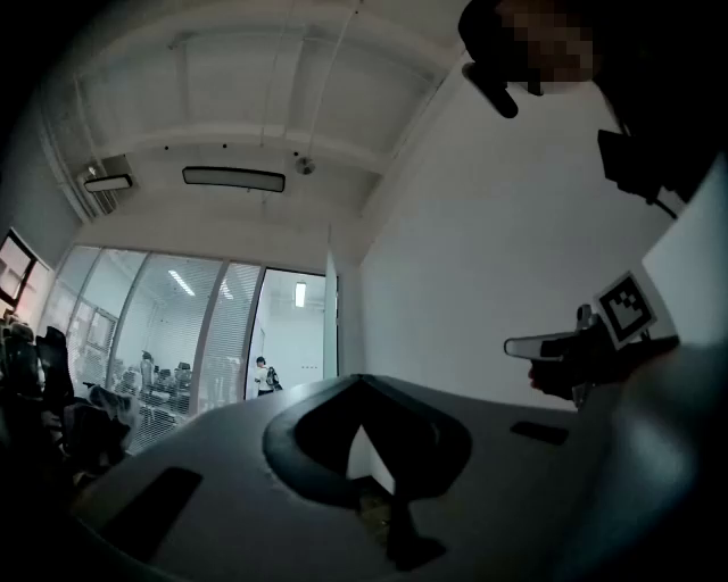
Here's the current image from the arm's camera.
The distance from the camera to the lit doorway located at (291, 335) comes out to 456 cm.
The spot at (484, 207) has a depth from the camera of 65 cm.
Along the camera's viewing axis, the spot at (233, 229) is 187 cm out.
Between the white wall located at (490, 262) and the spot at (258, 206), the one that comes first in depth is the white wall located at (490, 262).
Relative to the camera, the spot at (220, 384) sits at a depth of 116 cm.
The distance from the camera to the spot at (415, 176) comes out to 122 cm.
The spot at (477, 293) has a depth from the camera of 68 cm.
